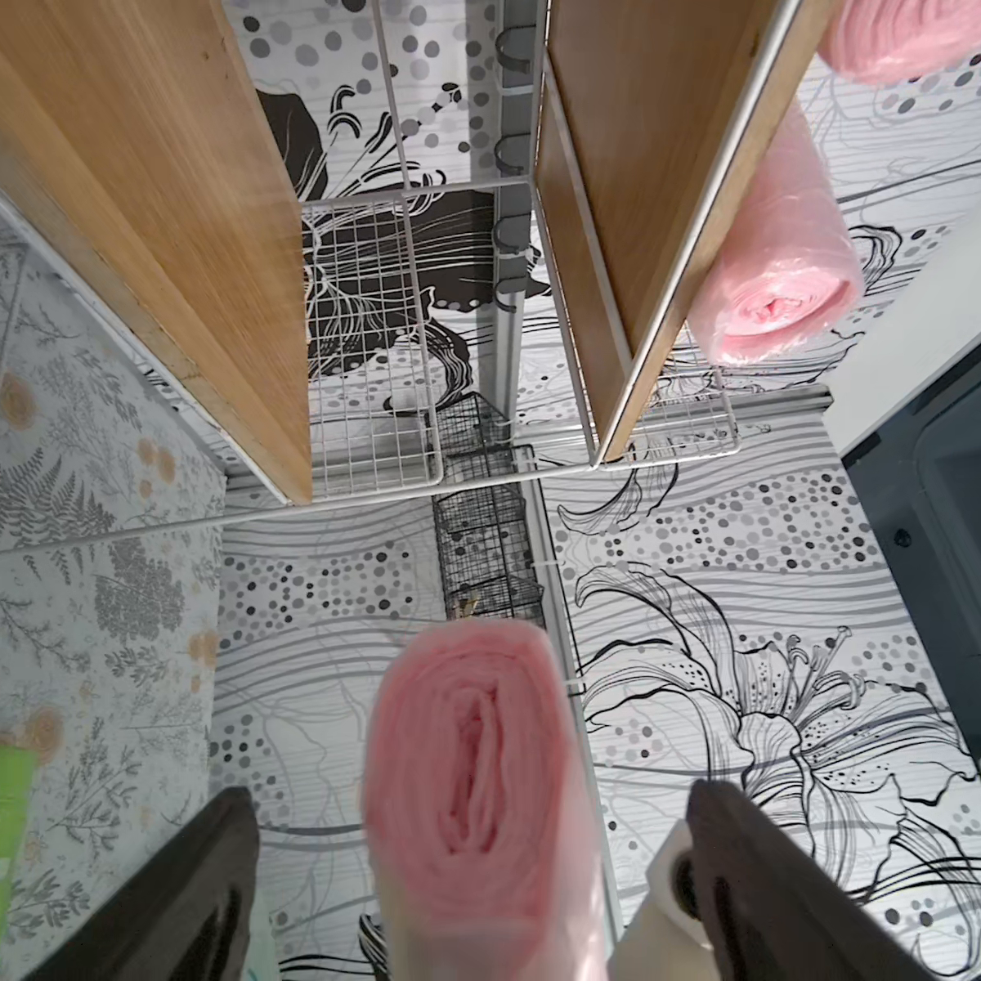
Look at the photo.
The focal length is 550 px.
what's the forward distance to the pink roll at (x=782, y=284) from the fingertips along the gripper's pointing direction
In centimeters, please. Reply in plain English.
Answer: Roughly 11.7 cm.
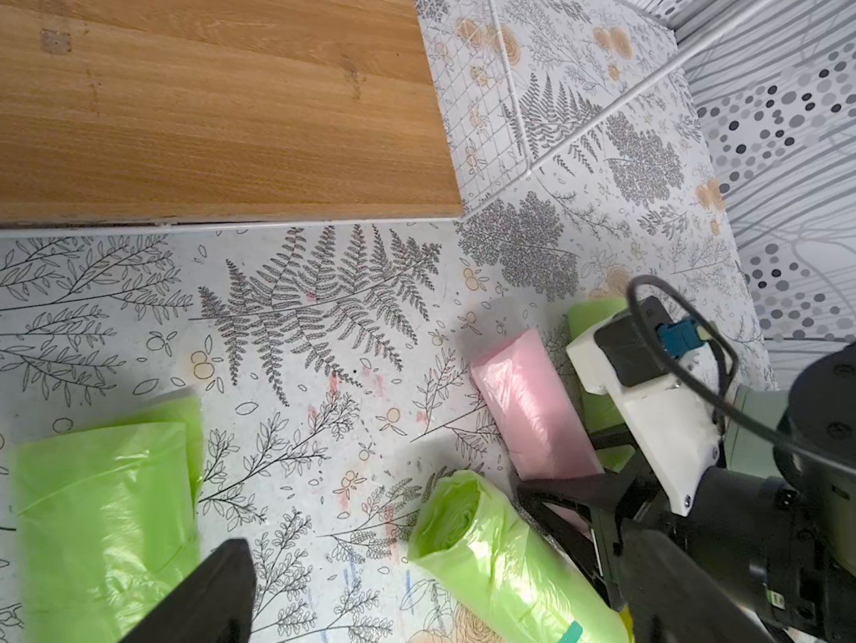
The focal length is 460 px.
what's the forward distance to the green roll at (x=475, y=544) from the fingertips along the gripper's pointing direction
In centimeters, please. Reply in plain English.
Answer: Roughly 9.3 cm.
